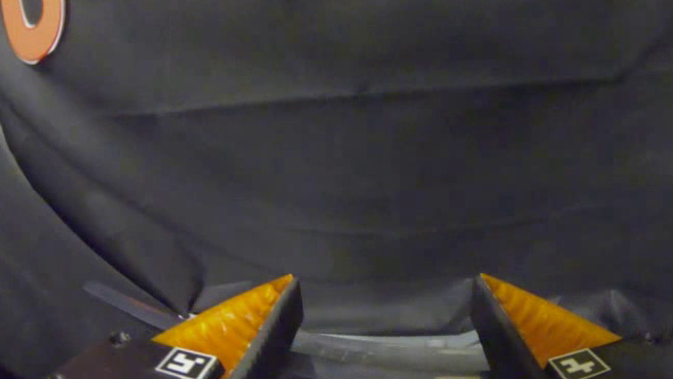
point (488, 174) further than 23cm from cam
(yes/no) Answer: Yes
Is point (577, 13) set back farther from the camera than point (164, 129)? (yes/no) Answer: No
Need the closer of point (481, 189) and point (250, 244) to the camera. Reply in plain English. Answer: Out of point (481, 189) and point (250, 244), closest to the camera is point (481, 189).
